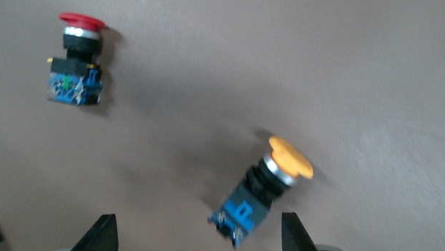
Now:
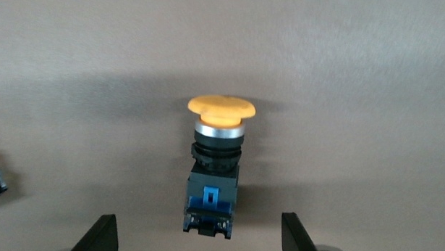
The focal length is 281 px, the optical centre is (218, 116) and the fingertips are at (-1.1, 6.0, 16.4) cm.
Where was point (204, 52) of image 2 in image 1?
[300, 109]
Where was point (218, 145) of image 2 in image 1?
[272, 180]
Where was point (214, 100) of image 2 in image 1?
[288, 148]
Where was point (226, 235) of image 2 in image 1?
[233, 245]
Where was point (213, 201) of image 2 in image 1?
[242, 215]
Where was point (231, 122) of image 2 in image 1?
[291, 171]
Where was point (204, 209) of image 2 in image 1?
[233, 216]
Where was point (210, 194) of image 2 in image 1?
[244, 209]
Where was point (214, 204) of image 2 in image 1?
[242, 218]
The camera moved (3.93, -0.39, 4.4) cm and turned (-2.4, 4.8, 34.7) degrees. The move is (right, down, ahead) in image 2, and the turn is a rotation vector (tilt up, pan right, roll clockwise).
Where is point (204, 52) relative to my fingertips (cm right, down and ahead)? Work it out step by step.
In image 1: (300, 109)
Lens distortion: small
Corrected for the turn = (300, 109) rotated by (2.4, -4.8, -34.7) degrees = (255, 60)
Parallax in x = 255 − 204 = 51 px
Pixels from centre = 255 − 218 = 37 px
Depth = (focal length × move right − pixels from centre × move ahead) / parallax = (281 × 3.93 − 37 × 4.4) / 51 = (1104.33 − 162.8) / 51 = 941.53 / 51 = 18.5 cm
Right of the camera = (x − centre x) × depth / focal length = (204 − 218) × 18.5 / 281 = -0.9 cm
Down from the camera = (y − centre y) × depth / focal length = (52 − 116) × 18.5 / 281 = -4.2 cm
From the fingertips = (right, down, depth) − fingertips = (-0.9, -4.2, 18.5) − (-1.1, 6.0, 16.4) = (0.2, -10.2, 2.1) cm
Would the fingertips close on that exact spot? no
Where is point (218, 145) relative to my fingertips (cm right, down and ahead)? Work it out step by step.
In image 1: (272, 180)
Lens distortion: small
Corrected for the turn = (272, 180) rotated by (2.4, -4.8, -34.7) degrees = (272, 133)
Parallax in x = 272 − 218 = 54 px
Pixels from centre = 272 − 218 = 54 px
Depth = (focal length × move right − pixels from centre × move ahead) / parallax = (281 × 3.93 − 54 × 4.4) / 54 = (1104.33 − 237.6) / 54 = 866.73 / 54 = 16.1 cm
Right of the camera = (x − centre x) × depth / focal length = (218 − 218) × 16.1 / 281 = 0.0 cm
Down from the camera = (y − centre y) × depth / focal length = (145 − 116) × 16.1 / 281 = 1.7 cm
From the fingertips = (right, down, depth) − fingertips = (0.0, 1.7, 16.1) − (-1.1, 6.0, 16.4) = (1.1, -4.3, -0.3) cm
Would the fingertips close on that exact spot? no
